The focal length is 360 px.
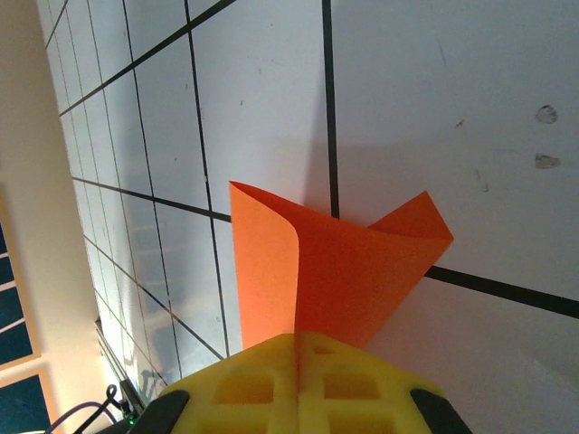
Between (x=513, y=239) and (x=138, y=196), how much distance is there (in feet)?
0.974

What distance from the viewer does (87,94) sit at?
39.4 cm

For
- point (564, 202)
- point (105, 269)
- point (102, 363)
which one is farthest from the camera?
point (102, 363)

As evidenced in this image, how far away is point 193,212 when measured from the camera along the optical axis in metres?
0.227

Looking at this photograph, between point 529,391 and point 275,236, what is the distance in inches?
3.12

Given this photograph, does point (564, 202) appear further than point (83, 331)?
No

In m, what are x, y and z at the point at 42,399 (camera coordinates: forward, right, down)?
(0.693, -0.484, 0.349)

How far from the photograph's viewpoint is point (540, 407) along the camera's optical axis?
3.39 inches

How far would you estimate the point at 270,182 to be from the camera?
15.6 centimetres

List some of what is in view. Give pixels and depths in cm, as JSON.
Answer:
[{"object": "paper", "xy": [344, 271], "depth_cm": 10.2}]

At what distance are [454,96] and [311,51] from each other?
0.179 feet

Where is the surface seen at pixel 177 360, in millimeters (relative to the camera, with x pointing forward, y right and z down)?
(320, -100, 126)

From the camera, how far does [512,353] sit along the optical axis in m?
0.089

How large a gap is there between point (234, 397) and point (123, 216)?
0.343 m

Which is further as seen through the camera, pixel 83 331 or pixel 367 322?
pixel 83 331

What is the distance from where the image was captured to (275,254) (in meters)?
0.119

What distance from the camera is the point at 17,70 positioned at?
58.5 centimetres

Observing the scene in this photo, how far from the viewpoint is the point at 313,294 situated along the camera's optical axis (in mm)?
101
